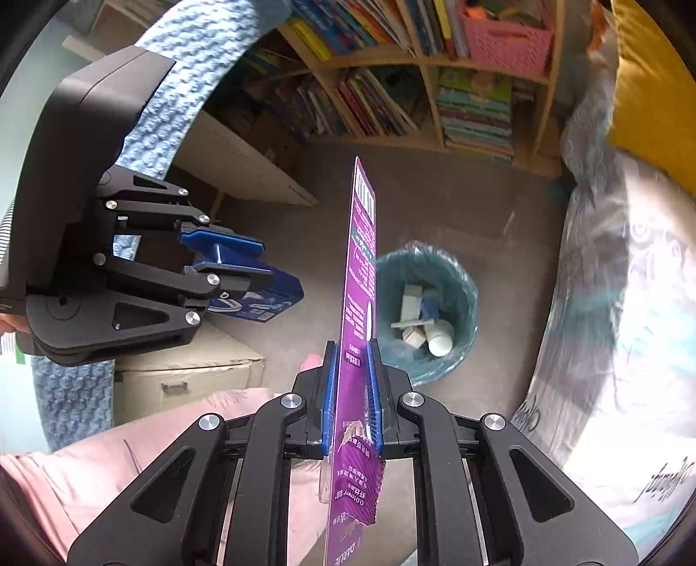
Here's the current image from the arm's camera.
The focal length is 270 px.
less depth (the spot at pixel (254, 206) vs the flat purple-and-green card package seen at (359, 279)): the flat purple-and-green card package seen at (359, 279)
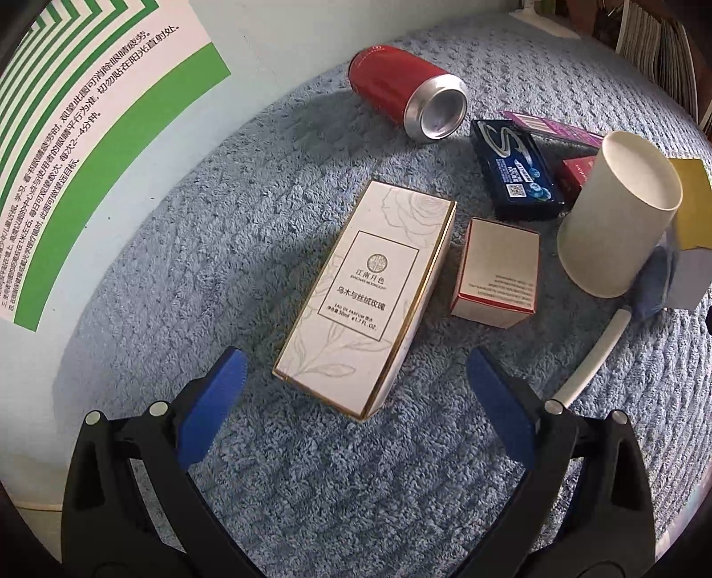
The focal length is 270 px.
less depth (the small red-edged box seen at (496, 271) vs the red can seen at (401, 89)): the small red-edged box
